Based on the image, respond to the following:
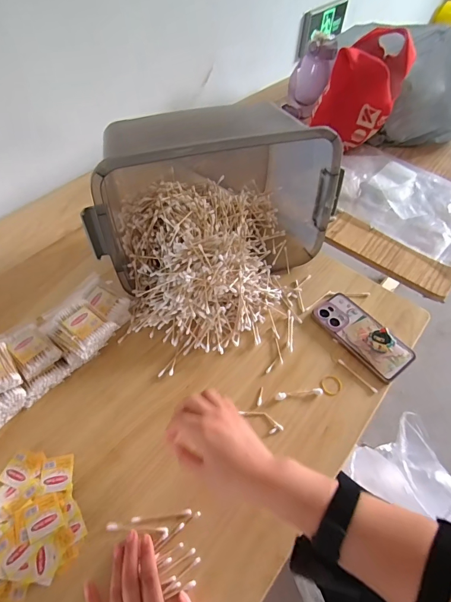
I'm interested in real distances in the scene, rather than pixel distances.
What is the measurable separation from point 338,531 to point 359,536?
0.064 ft

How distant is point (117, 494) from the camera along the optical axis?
1.498ft

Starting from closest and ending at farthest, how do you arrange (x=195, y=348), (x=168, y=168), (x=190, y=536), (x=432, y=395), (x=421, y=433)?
(x=190, y=536) < (x=195, y=348) < (x=168, y=168) < (x=421, y=433) < (x=432, y=395)

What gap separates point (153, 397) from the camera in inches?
20.82

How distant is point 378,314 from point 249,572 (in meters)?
0.434

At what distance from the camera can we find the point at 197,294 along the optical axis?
0.567 meters

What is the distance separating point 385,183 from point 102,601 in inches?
36.47

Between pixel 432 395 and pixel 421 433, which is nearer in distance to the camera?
pixel 421 433

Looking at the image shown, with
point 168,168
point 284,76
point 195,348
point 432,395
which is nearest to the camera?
point 195,348

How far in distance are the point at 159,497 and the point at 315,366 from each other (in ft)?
0.950

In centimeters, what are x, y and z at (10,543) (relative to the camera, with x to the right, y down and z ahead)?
(-24.9, 28.0, 41.9)

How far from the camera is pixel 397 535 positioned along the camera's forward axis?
0.998 feet

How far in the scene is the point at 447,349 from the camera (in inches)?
49.42

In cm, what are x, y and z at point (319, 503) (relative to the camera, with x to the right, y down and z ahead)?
(8.9, 19.0, 34.1)

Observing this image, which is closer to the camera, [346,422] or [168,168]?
[346,422]

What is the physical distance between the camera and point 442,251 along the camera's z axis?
0.749 metres

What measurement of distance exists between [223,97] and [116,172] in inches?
27.01

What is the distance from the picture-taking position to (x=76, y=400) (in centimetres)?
53.3

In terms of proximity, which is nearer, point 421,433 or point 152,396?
point 152,396

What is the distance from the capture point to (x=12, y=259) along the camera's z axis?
694 mm

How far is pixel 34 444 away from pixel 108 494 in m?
0.129

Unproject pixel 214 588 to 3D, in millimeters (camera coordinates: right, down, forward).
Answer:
(-12, 326, 410)

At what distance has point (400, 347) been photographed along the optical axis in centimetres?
57.7
